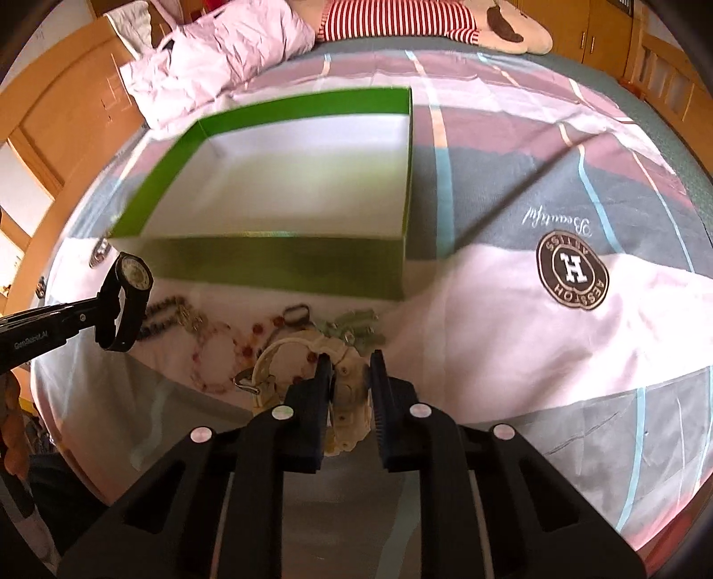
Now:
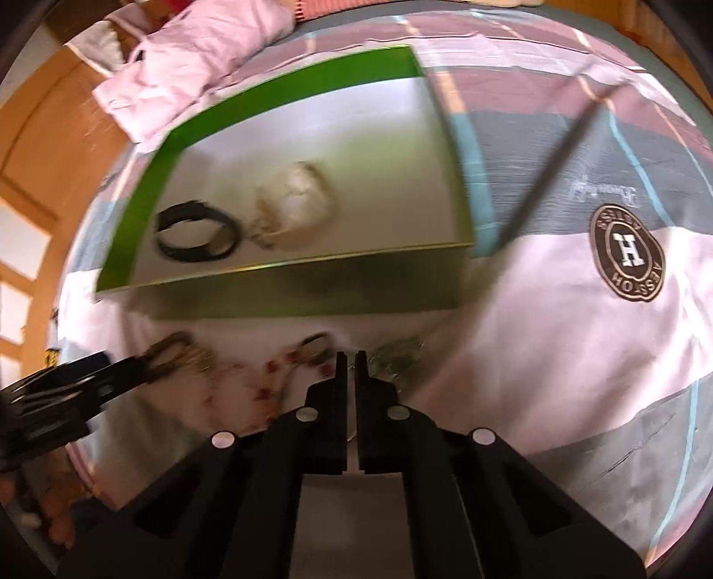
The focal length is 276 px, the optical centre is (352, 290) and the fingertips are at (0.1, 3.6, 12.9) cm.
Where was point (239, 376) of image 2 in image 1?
[226, 335]
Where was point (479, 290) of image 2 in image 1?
[432, 282]
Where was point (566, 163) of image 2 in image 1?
[524, 194]
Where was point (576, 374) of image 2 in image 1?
[514, 359]
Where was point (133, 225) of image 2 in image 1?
[148, 195]
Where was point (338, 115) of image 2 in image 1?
[335, 136]
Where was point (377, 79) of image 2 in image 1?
[373, 111]
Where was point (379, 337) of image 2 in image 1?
[344, 309]
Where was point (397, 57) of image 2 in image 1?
[395, 96]
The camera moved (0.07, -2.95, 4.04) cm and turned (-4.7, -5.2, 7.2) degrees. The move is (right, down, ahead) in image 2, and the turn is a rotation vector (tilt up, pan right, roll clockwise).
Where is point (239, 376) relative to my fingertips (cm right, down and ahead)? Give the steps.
Same point in image 1: (226, 335)
Lens distortion: small
With the camera's turn undone = (226, 335) rotated by (4.7, 5.2, -7.2) degrees = (261, 324)
Disparity in y = 324 − 376 = -52 px
Pixels from centre = 324 − 290 = 34 px
Depth = (focal length × move down − pixels from centre × move ahead) ÷ disparity = (276 × (-2.95) − 34 × 4.04) ÷ (-52) = (-814.2 − 137.36) ÷ (-52) = -951.56 ÷ (-52) = 18.3 cm
Right of the camera ≈ -8.2 cm
Down from the camera ≈ 6.3 cm
From the fingertips = (right, down, depth) − fingertips = (-8.2, 6.3, 18.3) − (0.1, 3.6, 12.9) = (-8.3, 2.7, 5.4) cm
Would closing now pinch that exact spot? no
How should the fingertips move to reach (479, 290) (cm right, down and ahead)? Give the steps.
Same point in image 1: (432, 282)
Lens distortion: small
With the camera's turn undone = (432, 282) rotated by (4.7, 5.2, -7.2) degrees = (457, 247)
Disparity in y = 247 − 290 = -43 px
Pixels from centre = 247 − 290 = -43 px
Depth = (focal length × move down − pixels from centre × move ahead) ÷ disparity = (276 × (-2.95) − (-43) × 4.04) ÷ (-43) = (-814.2 − (-173.72)) ÷ (-43) = -640.48 ÷ (-43) = 14.9 cm
Right of the camera ≈ 7.5 cm
Down from the camera ≈ 0.0 cm
From the fingertips = (right, down, depth) − fingertips = (7.5, 0.0, 14.9) − (0.1, 3.6, 12.9) = (7.4, -3.6, 2.0) cm
Would closing now pinch that exact spot? no
